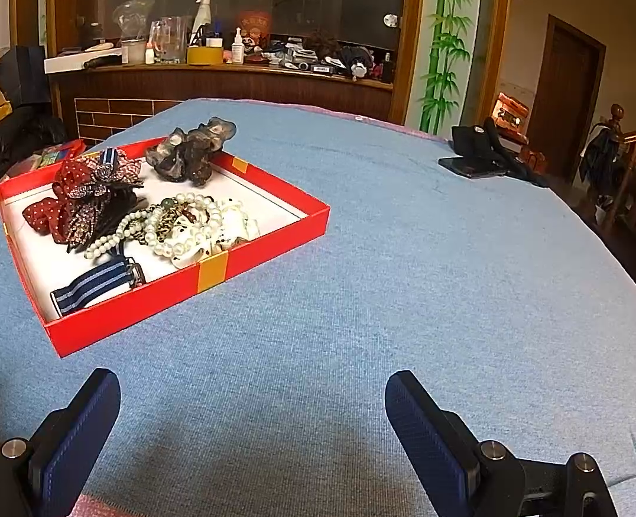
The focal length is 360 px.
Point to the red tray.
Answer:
(165, 299)

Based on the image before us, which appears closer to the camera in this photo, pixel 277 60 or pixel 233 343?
pixel 233 343

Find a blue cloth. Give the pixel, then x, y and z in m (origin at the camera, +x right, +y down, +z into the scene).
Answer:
(377,307), at (0.047, 0.038, 0.278)

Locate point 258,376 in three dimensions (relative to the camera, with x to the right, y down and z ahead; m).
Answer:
(-0.034, 0.070, 0.207)

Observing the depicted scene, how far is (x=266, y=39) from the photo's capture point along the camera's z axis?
101.0cm

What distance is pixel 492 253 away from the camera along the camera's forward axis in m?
0.39

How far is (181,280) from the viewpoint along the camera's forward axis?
0.24m

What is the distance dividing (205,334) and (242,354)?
2.9 centimetres

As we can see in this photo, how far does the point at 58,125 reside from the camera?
1047 mm

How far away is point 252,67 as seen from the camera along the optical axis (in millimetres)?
911

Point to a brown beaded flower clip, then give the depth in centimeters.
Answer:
[88,207], 26.3 centimeters

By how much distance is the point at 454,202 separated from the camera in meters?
0.50

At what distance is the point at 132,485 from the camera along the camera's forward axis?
133mm

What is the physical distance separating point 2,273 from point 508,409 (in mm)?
415

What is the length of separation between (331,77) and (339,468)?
0.95m

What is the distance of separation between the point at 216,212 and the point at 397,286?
0.540 ft

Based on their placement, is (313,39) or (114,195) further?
(313,39)

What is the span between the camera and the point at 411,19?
2.674ft

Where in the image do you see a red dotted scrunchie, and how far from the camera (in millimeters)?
(49,213), 255 millimeters

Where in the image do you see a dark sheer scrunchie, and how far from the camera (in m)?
(194, 151), 0.355 m

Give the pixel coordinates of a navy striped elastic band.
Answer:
(100,284)

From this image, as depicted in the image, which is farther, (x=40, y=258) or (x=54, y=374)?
(x=40, y=258)

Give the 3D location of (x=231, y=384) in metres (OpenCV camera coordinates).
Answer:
(-0.048, 0.073, 0.198)
